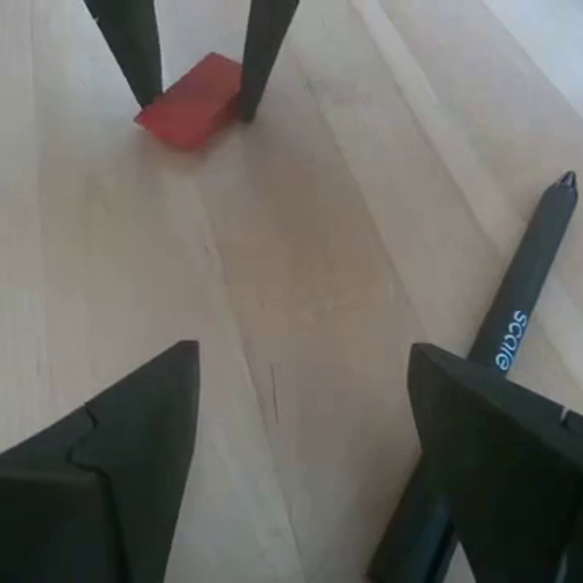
Question: Fingertips to the red block seen at (193,110), what's the distance in centimetres?
Answer: 10.3 cm

